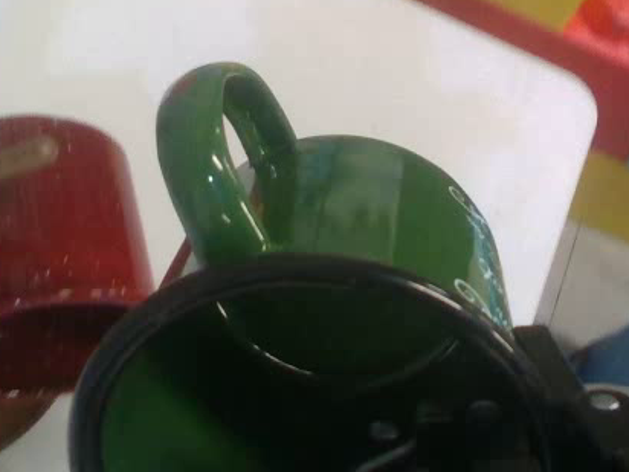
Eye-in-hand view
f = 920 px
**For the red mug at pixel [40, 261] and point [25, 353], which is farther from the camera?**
point [25, 353]

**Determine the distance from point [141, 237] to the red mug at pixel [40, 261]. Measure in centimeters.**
about 5.7 cm

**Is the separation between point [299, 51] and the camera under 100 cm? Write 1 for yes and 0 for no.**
1

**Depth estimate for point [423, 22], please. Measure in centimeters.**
about 58.5 cm

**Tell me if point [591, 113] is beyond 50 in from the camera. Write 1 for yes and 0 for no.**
0

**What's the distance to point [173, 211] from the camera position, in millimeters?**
about 494 mm

